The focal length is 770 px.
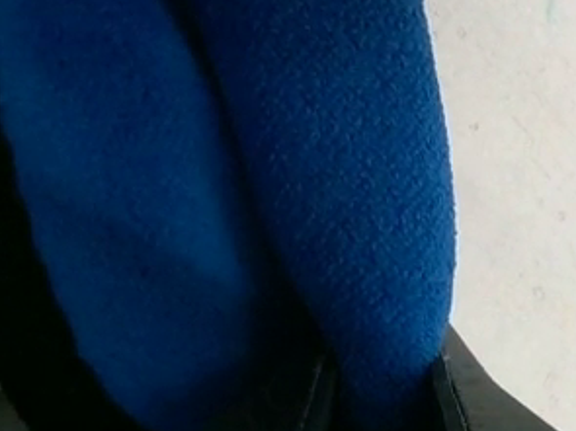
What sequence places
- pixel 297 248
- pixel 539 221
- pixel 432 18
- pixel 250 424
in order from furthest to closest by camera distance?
pixel 539 221 > pixel 432 18 > pixel 297 248 > pixel 250 424

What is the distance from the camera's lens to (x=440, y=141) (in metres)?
0.116

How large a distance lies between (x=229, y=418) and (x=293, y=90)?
1.78 inches

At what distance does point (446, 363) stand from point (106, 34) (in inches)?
2.68

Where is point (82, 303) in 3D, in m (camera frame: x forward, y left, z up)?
(0.116, 0.029, -0.013)

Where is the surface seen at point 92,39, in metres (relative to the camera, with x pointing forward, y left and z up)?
(0.109, 0.026, 0.024)

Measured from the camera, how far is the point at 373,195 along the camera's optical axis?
112mm

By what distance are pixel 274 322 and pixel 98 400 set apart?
29 millimetres

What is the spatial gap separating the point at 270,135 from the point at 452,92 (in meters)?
0.091

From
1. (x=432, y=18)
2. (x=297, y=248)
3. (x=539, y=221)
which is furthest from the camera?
(x=539, y=221)

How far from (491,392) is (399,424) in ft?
0.075

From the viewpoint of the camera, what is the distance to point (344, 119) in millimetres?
110

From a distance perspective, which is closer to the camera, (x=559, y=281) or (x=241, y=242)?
(x=241, y=242)

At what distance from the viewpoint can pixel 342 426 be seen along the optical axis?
0.122 meters

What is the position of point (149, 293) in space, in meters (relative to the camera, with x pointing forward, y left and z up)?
(0.116, 0.020, -0.012)

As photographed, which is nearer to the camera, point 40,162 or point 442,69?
point 40,162

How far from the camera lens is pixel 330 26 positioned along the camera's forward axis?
107 mm

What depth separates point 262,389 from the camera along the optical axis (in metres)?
0.106

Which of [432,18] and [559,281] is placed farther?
[559,281]

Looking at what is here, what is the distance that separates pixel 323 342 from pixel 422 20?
53mm

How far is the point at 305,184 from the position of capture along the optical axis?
0.366 feet

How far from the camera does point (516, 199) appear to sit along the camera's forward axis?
0.665 feet

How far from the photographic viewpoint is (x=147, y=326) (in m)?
0.117
